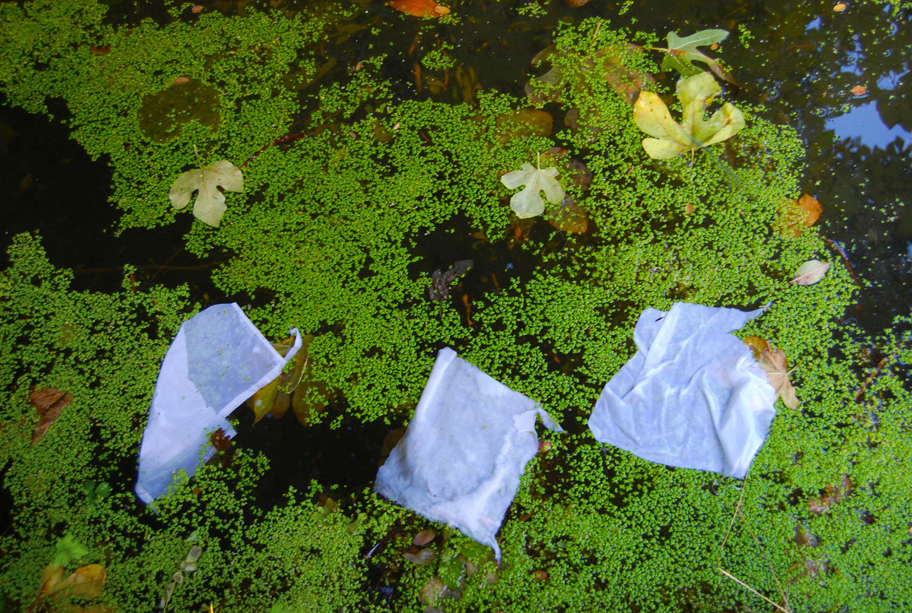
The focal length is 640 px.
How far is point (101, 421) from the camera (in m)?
0.977
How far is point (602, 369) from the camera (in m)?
0.962
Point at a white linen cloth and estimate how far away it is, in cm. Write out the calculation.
Pixel: (463, 450)
Edge pixels: (441, 521), (487, 375)
Apparent size = sqrt((487 - 441)^2 + (521 - 375)^2) = 153 px
Real size: about 22.6 cm
Depth = focal length * real size / apparent size = 640 * 22.6 / 153 = 94.5 cm
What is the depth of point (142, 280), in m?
1.038
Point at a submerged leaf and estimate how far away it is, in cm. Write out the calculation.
Pixel: (691, 118)
Edge pixels: (640, 129), (736, 108)
Apparent size = sqrt((736 - 640)^2 + (129 - 108)^2) = 98 px
Real size: about 16.1 cm
Depth = focal length * real size / apparent size = 640 * 16.1 / 98 = 105.1 cm
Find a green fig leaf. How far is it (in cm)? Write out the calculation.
Pixel: (693, 54)
Edge pixels: (665, 50), (730, 74)
Apparent size = sqrt((730 - 665)^2 + (74 - 50)^2) = 69 px
Real size: about 11.8 cm
Depth = focal length * real size / apparent size = 640 * 11.8 / 69 = 109.4 cm
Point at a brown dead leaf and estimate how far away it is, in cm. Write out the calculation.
Pixel: (779, 375)
Edge pixels: (767, 347), (793, 409)
Apparent size = sqrt((793 - 767)^2 + (409 - 347)^2) = 67 px
Real size: about 9.9 cm
Depth = focal length * real size / apparent size = 640 * 9.9 / 67 = 94.6 cm
